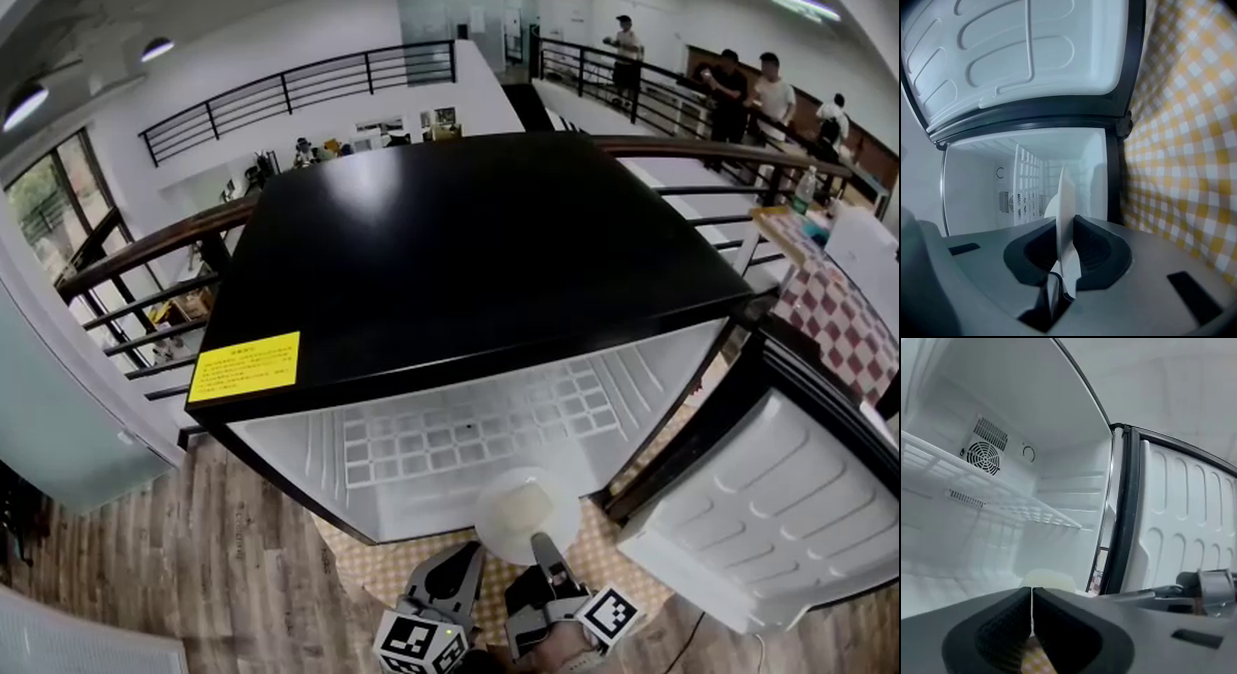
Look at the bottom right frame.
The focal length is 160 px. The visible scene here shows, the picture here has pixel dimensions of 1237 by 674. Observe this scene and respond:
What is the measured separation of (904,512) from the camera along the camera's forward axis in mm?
169

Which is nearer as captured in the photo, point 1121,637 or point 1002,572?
point 1121,637

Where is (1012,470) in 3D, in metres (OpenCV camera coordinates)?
(-0.141, -0.092, 0.372)

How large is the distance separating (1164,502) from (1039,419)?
33.6 centimetres

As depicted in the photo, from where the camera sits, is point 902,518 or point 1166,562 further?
point 1166,562

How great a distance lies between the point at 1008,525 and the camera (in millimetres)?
371

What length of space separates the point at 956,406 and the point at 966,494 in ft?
0.626

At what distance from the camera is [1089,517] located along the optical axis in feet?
1.092

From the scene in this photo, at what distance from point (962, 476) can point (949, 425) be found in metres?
0.187

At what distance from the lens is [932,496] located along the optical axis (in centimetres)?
21.2

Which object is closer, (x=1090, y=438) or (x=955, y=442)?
(x=955, y=442)

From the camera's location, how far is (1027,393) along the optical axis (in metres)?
0.274

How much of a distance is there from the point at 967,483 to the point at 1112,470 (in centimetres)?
29.8

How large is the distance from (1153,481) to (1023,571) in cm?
36.8

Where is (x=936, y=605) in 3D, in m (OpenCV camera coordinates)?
(-0.161, 0.130, 0.129)

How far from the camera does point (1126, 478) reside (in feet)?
1.071

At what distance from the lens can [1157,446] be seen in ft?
1.181

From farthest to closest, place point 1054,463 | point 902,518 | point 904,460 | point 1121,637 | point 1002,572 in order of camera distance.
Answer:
point 1054,463 > point 1002,572 > point 902,518 > point 904,460 > point 1121,637

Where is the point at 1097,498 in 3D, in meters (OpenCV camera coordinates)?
(0.061, -0.015, 0.339)

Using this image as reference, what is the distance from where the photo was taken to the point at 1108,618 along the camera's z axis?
2.66 inches

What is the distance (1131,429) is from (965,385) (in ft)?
1.249

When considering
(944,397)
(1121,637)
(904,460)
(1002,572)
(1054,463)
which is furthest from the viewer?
(1054,463)

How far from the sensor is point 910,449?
8.9cm
